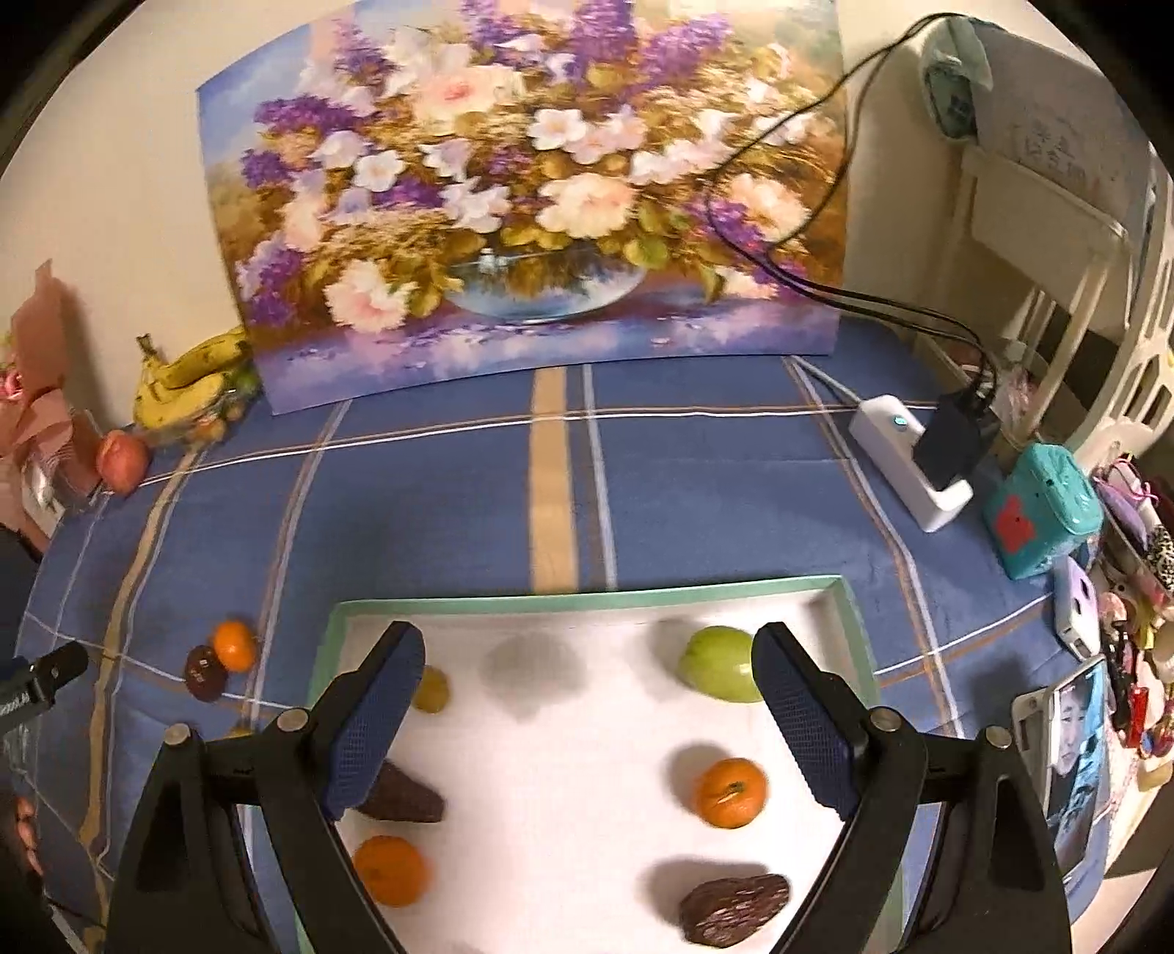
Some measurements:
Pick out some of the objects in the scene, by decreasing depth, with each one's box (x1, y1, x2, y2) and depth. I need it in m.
1. white power strip: [849, 395, 973, 533], 0.292 m
2. orange fruit: [211, 619, 257, 673], 0.214 m
3. black power adapter: [912, 385, 1000, 491], 0.212 m
4. white tray: [309, 577, 878, 954], 0.202 m
5. green mango: [678, 625, 762, 703], 0.195 m
6. dark brown date: [357, 761, 445, 823], 0.166 m
7. orange fruit: [693, 758, 768, 829], 0.159 m

